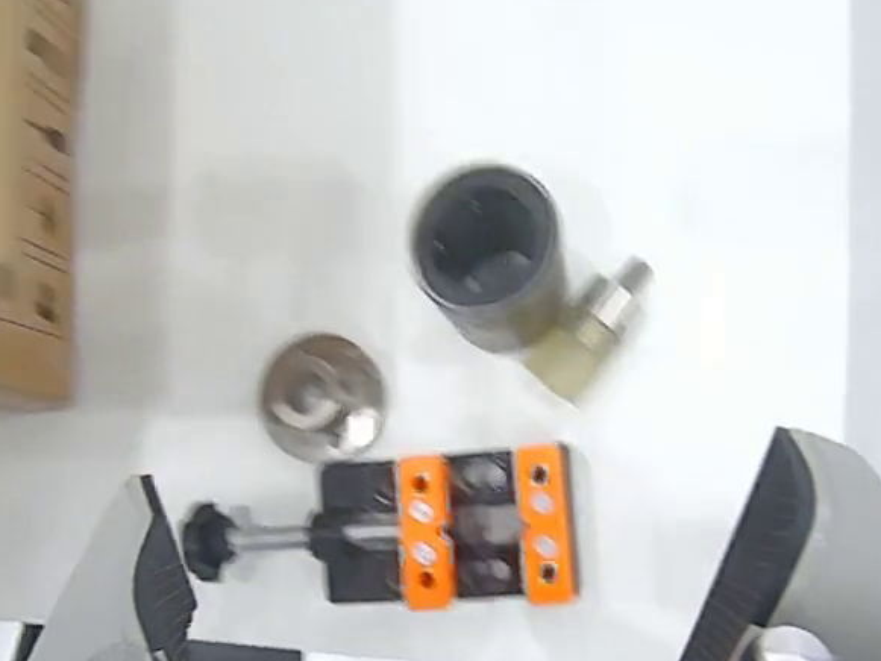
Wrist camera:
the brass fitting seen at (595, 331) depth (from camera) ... 0.289 metres.
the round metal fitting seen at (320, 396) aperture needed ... 0.056 metres.
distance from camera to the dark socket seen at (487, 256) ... 0.281 metres.
